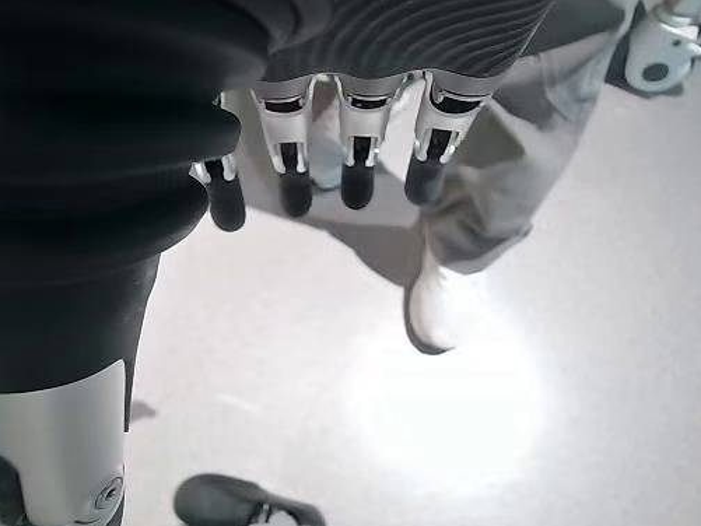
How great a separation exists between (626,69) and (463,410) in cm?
62.6

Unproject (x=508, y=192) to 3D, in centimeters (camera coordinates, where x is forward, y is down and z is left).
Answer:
(45.4, -7.2, -16.1)

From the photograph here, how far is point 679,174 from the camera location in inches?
27.93

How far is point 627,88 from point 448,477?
0.70m

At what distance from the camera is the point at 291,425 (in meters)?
0.54

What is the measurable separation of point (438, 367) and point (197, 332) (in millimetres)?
322

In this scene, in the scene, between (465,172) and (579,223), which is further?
(579,223)

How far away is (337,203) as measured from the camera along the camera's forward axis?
633mm

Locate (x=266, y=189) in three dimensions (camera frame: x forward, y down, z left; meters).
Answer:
(0.632, -0.107, 0.126)

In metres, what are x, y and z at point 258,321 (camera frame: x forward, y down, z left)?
(0.574, 0.080, 0.126)

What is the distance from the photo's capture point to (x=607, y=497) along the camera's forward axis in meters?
0.54

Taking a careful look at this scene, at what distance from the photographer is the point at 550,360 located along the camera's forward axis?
58.3cm

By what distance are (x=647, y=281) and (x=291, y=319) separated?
19.92 inches

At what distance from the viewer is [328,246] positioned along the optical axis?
612mm

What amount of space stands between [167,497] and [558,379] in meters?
0.51

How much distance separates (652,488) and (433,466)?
0.891 feet

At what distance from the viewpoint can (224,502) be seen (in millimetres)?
485

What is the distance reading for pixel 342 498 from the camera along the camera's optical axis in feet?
1.68

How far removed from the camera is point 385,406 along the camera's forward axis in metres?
0.55
